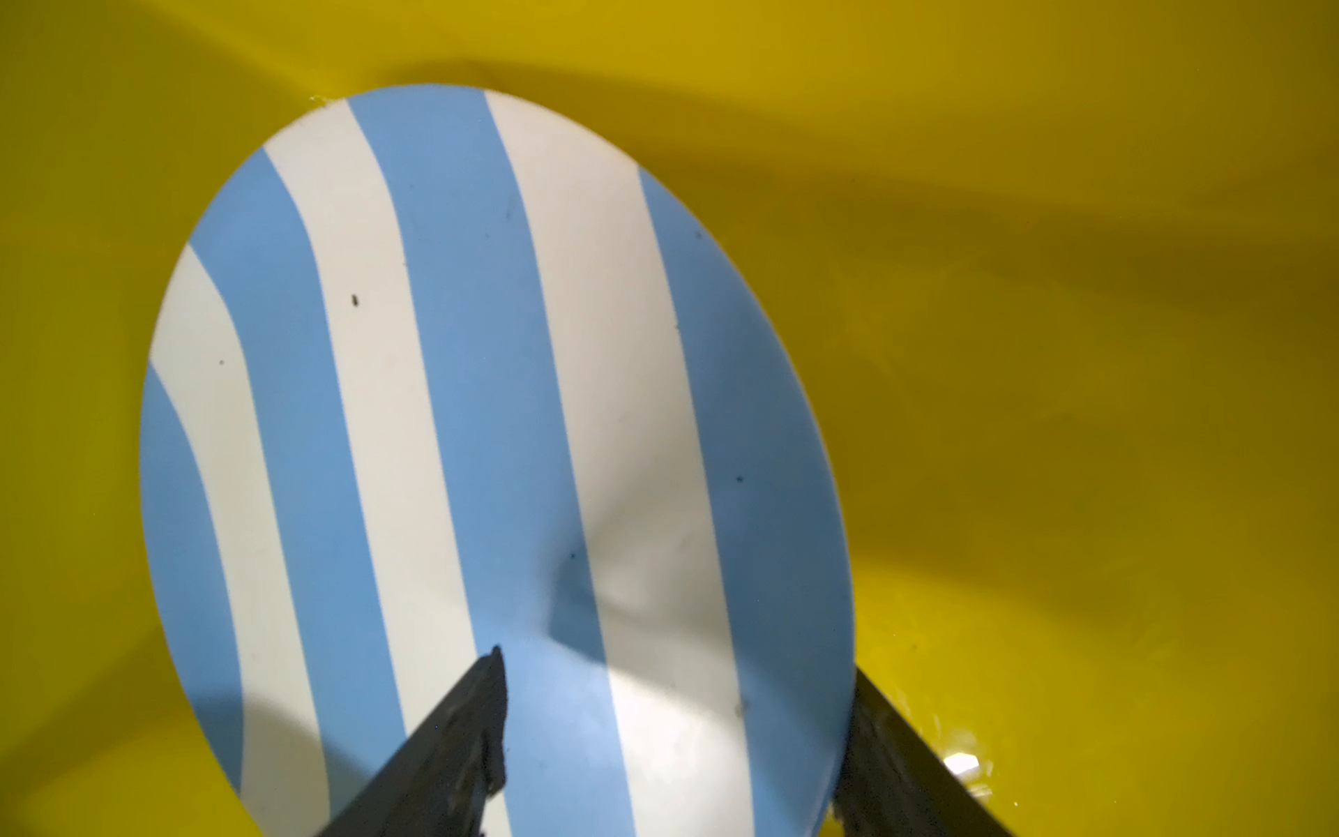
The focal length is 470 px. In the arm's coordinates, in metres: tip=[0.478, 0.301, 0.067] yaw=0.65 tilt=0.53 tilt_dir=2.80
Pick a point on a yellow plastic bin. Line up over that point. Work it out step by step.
Yellow plastic bin: pixel (1006, 399)
Going straight down, the gripper lands at: (651, 678)
Offset right in the picture ≈ 0.073 m
Offset up in the picture ≈ 0.051 m
Picture right, in the arm's axes = (cos(yaw), sin(yaw)) = (cos(0.65), sin(0.65)) = (0.796, 0.605)
Picture up, in the arm's axes = (-sin(yaw), cos(yaw)) = (-0.605, 0.796)
Move = offset right × picture right + offset up × picture up = 0.073 × (0.796, 0.605) + 0.051 × (-0.605, 0.796) = (0.027, 0.085) m
Target = tip + move = (0.478, 0.301) + (0.027, 0.085) = (0.505, 0.386) m
Distance to move = √(0.027² + 0.085²) = 0.089 m
Lined up before the move (within 0.02 m)? 0.089 ≥ 0.02, so no
